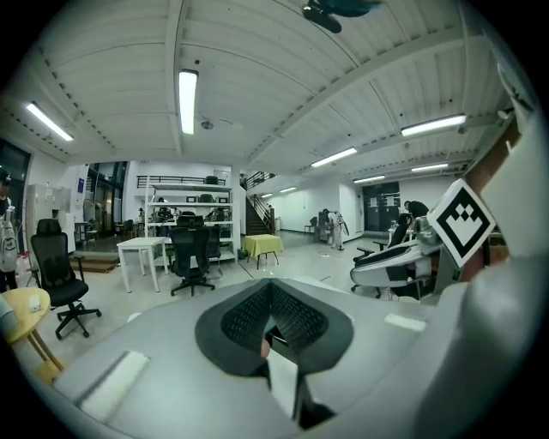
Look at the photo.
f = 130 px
[INFO] the point at (196, 144) distance from viewpoint: 2.66 m.
[INFO] the point at (274, 123) distance from viewpoint: 2.18 m.
[INFO] the point at (229, 142) distance from viewpoint: 2.79 m.
[INFO] the point at (319, 240) distance from viewpoint: 5.26 m.
[INFO] the point at (303, 158) distance from viewpoint: 3.72 m.
[INFO] the point at (232, 108) distance from viewpoint: 1.73 m.
[INFO] viewer distance to the point at (233, 183): 3.58 m.
[INFO] line length the point at (196, 144) to the point at (232, 108): 1.51 m.
